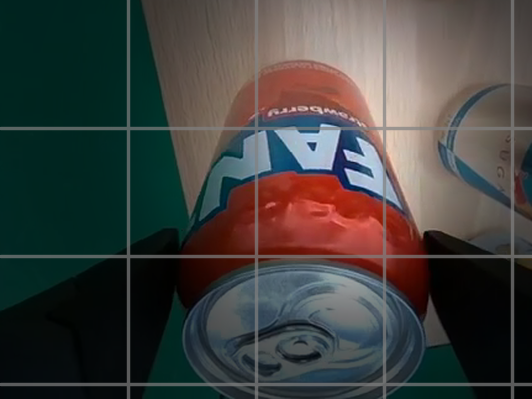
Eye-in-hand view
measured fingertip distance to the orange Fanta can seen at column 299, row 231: 1.4in.
